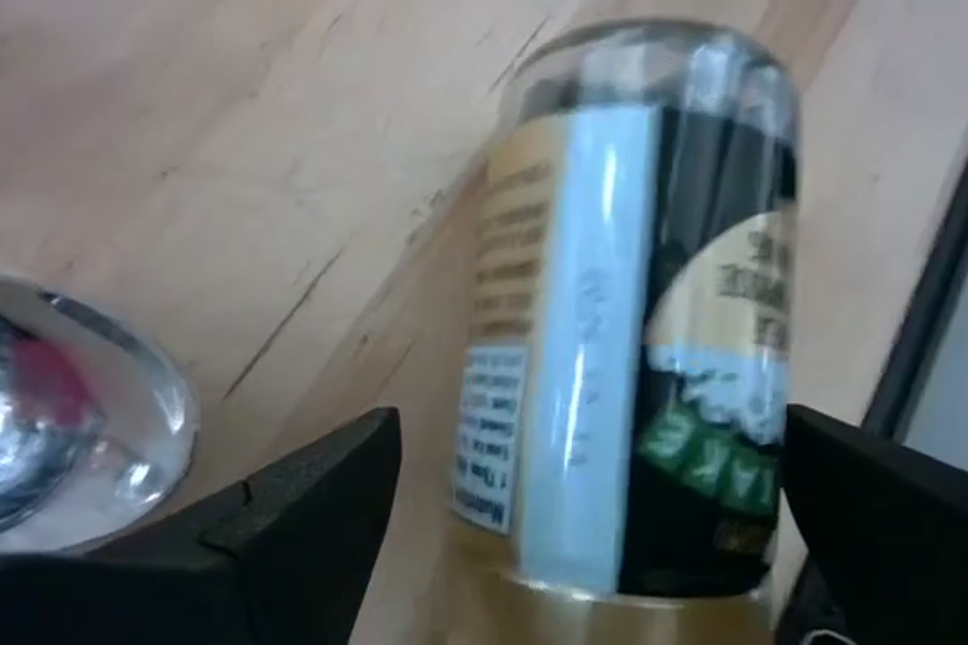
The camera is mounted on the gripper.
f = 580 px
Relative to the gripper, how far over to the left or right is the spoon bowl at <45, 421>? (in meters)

Left: 0.075m

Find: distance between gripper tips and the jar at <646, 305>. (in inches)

1.5in

